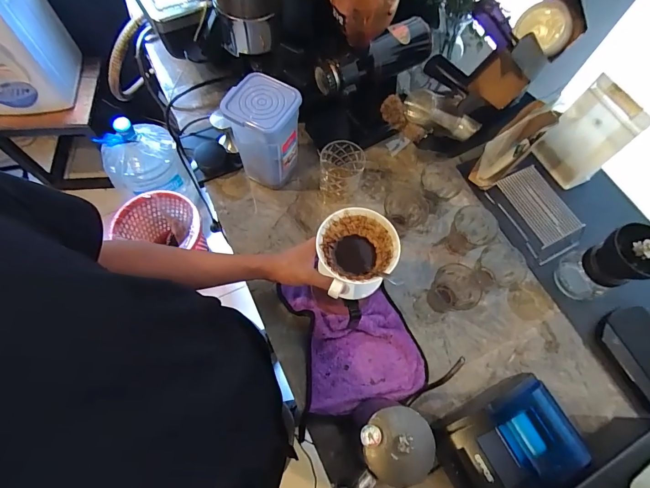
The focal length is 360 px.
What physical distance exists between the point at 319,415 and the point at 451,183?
0.50 m

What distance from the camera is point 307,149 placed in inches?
30.34

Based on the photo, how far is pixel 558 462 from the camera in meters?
0.49

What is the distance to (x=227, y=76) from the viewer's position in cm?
83.0

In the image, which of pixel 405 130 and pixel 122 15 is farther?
pixel 122 15

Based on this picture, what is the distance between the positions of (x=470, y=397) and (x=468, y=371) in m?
0.04

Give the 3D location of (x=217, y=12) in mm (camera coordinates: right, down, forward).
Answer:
(-178, -384, 600)

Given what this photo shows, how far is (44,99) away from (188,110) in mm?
858

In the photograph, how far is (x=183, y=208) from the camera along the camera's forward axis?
1428 millimetres

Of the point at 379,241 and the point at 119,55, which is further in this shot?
the point at 119,55

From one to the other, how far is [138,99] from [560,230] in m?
1.69

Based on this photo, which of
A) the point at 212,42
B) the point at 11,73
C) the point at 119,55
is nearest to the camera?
the point at 212,42

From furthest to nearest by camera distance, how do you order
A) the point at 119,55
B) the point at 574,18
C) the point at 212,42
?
the point at 119,55, the point at 212,42, the point at 574,18

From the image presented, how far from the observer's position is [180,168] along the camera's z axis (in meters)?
1.54

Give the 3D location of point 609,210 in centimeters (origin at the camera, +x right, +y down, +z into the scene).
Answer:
(57.3, -6.7, 72.9)

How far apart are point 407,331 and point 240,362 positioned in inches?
11.57

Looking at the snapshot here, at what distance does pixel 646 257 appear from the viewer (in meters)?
0.54

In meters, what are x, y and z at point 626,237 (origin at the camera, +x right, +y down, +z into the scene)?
(0.466, -0.010, 0.558)

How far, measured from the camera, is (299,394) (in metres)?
0.59

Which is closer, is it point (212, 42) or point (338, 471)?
point (338, 471)

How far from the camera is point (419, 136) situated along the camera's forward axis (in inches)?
25.28

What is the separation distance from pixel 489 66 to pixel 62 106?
1.41m

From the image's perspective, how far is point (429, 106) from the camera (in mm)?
646
